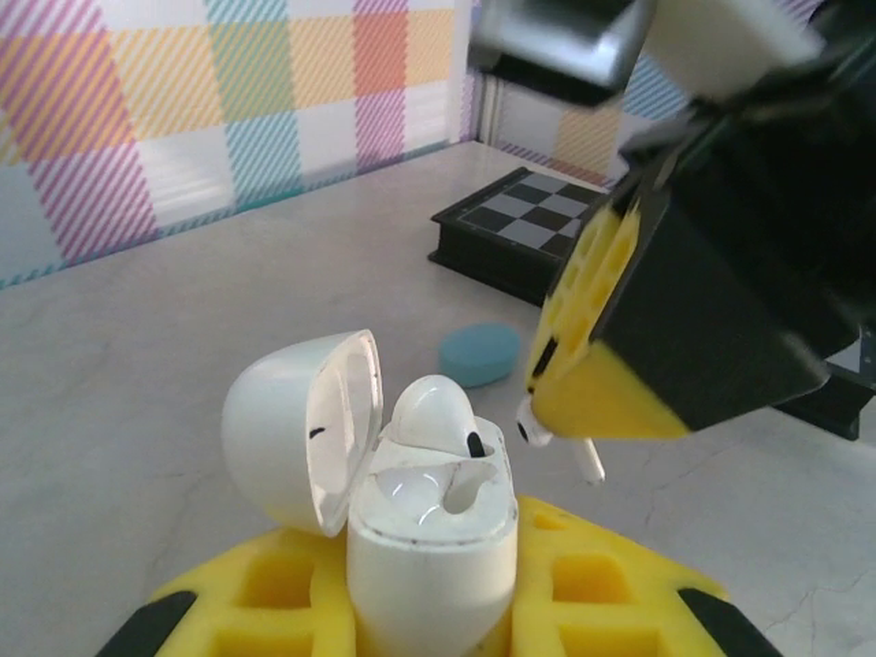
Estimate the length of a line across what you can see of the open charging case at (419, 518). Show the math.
Physical span ≈ 4.0 cm
Edge pixels: (277, 351), (503, 616)
Span in pixels = sqrt((503 - 277)^2 + (616 - 351)^2) = 348 px
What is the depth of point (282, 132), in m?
0.59
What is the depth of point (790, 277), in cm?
12.5
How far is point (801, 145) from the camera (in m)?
0.11
